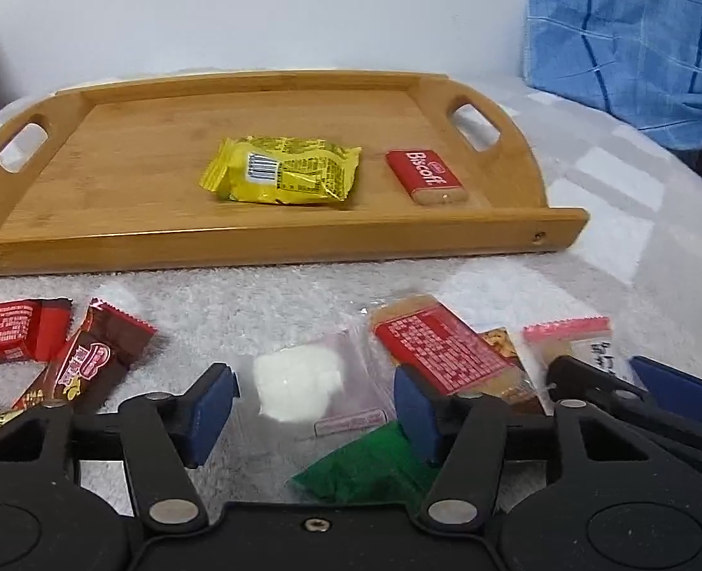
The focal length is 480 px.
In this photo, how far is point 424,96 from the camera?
399 mm

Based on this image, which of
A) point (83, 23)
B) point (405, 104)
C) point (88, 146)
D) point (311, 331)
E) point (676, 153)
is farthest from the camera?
point (676, 153)

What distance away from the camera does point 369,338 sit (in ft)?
0.680

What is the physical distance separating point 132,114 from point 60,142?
7.1 cm

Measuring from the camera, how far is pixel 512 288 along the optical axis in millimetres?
236

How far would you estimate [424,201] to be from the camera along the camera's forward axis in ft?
0.882

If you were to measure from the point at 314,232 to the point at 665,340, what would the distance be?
198mm

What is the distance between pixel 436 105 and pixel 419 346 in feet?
0.876

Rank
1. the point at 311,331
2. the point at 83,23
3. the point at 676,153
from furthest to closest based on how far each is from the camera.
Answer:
the point at 676,153 > the point at 83,23 > the point at 311,331

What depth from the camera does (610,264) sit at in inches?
10.21

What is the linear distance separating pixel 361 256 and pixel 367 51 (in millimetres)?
496

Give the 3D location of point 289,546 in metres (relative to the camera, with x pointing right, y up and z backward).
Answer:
(-0.008, -0.035, -0.056)

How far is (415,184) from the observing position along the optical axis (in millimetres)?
274

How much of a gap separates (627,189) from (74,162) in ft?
1.421

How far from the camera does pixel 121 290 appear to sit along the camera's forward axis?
0.214 metres

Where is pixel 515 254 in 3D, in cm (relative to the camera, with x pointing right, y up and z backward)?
(9.2, 1.7, -25.6)

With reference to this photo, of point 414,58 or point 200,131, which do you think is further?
point 414,58

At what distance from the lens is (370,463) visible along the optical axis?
14.1 cm

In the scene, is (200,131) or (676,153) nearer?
(200,131)

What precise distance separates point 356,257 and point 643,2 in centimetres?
70.4

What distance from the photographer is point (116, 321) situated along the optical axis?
0.595 feet

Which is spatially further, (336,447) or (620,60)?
(620,60)

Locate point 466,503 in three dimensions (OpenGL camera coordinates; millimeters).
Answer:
(18, -33, -65)
